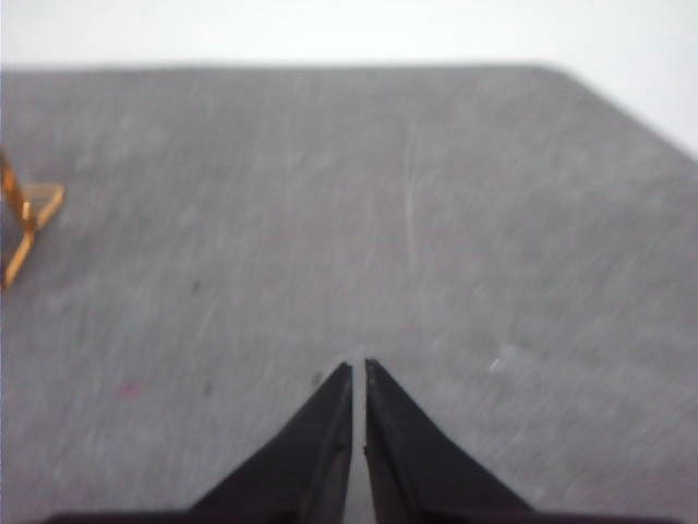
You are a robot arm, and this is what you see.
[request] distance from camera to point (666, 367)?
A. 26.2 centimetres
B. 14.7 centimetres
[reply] A. 26.2 centimetres
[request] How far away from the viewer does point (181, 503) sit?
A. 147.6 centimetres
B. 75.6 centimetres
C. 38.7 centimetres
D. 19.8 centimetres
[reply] D. 19.8 centimetres
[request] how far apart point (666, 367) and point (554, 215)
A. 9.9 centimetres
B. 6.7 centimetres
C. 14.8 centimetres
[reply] C. 14.8 centimetres
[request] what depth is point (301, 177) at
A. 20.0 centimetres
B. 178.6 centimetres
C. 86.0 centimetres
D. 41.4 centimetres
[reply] D. 41.4 centimetres
